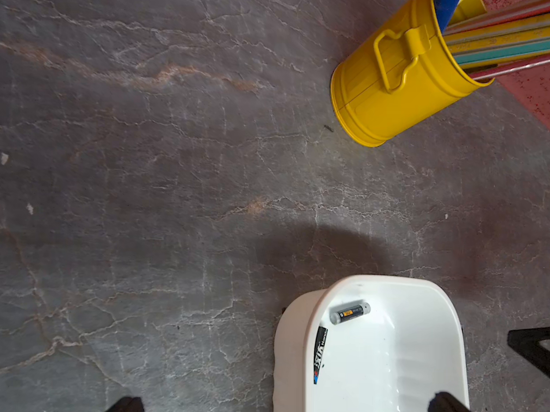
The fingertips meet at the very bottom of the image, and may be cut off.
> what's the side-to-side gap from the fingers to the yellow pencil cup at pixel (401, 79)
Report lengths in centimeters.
Something like 9.3 centimeters right.
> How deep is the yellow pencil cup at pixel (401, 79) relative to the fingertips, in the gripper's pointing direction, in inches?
Approx. 8.0 inches.
